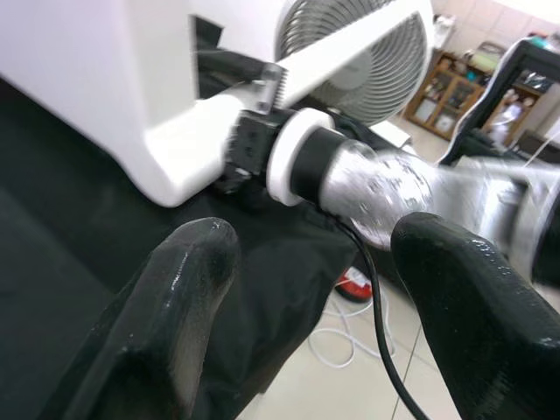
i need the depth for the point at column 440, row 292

0.078 metres

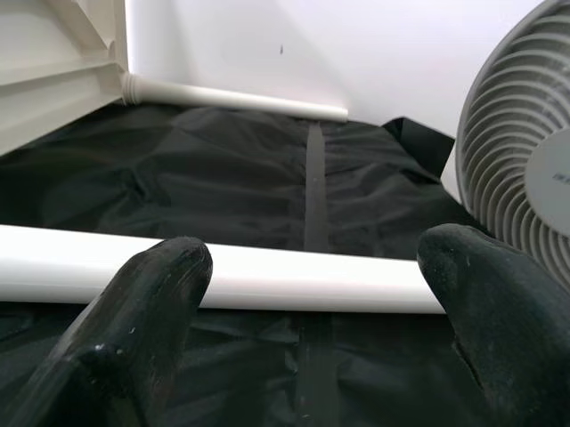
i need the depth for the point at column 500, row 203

0.294 metres

